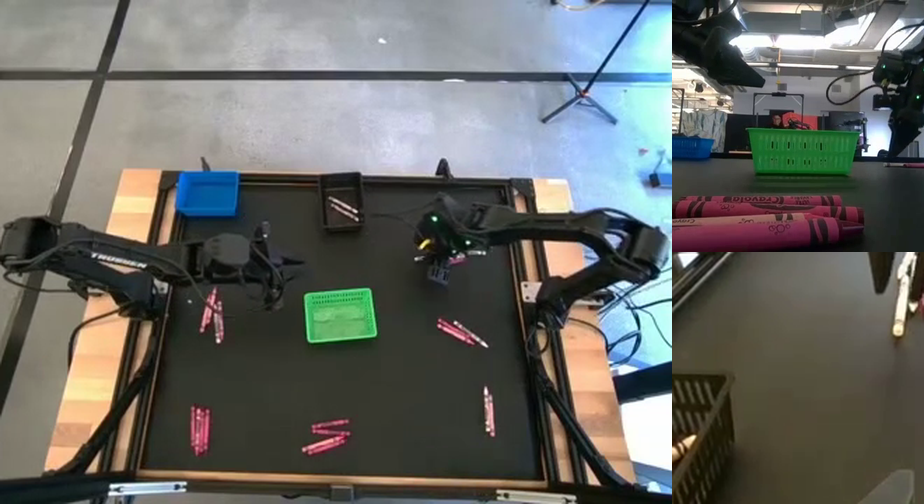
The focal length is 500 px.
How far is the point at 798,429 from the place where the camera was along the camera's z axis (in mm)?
351

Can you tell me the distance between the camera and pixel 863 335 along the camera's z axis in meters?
0.42

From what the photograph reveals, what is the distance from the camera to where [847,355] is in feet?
1.32

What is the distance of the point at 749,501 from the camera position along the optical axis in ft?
1.02

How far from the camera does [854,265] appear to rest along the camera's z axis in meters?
0.51

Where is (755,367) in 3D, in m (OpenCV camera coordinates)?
(-0.032, -0.008, 0.414)

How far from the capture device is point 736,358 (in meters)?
0.43

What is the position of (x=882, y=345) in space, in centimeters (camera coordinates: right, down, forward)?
(7.0, -2.6, 40.3)

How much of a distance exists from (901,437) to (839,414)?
0.05m

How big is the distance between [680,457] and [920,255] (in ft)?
0.71

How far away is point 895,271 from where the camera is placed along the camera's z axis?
19.26 inches

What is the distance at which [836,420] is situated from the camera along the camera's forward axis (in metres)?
0.35

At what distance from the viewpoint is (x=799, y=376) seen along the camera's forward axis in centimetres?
39.5

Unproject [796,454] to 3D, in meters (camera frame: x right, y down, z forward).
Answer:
(0.000, 0.051, 0.334)

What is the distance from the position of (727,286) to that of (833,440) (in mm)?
244
